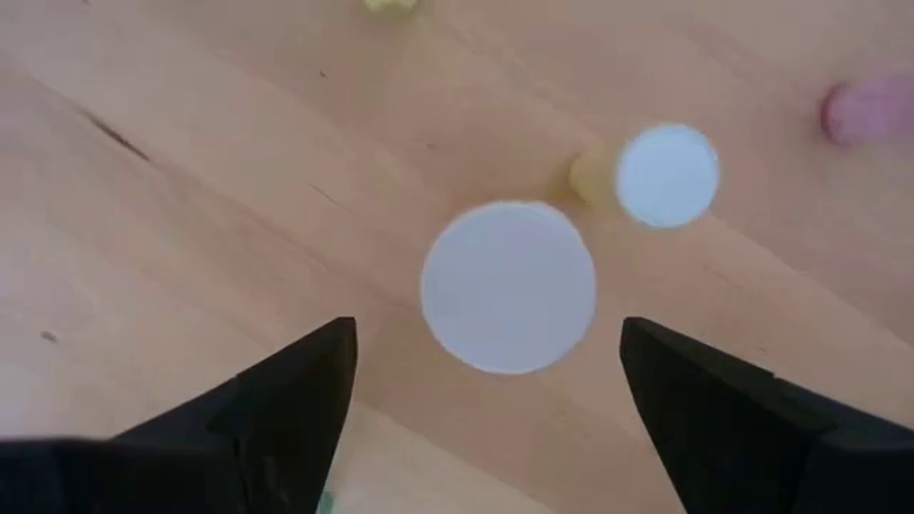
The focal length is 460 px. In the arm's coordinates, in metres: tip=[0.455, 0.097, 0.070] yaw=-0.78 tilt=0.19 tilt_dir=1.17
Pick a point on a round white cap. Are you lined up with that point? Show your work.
Round white cap: pixel (510, 287)
Spot straight below the gripper: (496, 321)
Error right in the image: about 0.004 m
Error up in the image: about 0.009 m
Image right, in the arm's axes = (cos(yaw), sin(yaw)) = (cos(-0.78), sin(-0.78)) = (0.711, -0.703)
Image up, in the arm's axes = (-sin(yaw), cos(yaw)) = (0.703, 0.711)
Move = error right * image right + error up * image up = 0.004 * (0.711, -0.703) + 0.009 * (0.703, 0.711) = (0.009, 0.004) m
New position = tip + move = (0.455, 0.097) + (0.009, 0.004) = (0.464, 0.101) m
Length of the move = sqrt(0.009^2 + 0.004^2) = 0.010 m
Lined up (within 0.02 m)? 0.010 < 0.02, so yes
